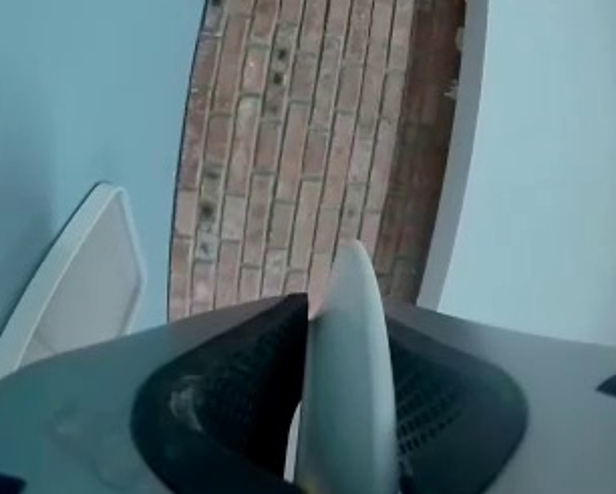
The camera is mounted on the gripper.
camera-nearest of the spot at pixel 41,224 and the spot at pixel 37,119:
spot at pixel 37,119
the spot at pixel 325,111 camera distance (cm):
67.4
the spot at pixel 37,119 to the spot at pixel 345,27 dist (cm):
67.7
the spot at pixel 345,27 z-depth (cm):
59.8
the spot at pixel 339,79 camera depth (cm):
64.8
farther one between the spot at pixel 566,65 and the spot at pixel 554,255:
spot at pixel 554,255
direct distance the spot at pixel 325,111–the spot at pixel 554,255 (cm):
79.8
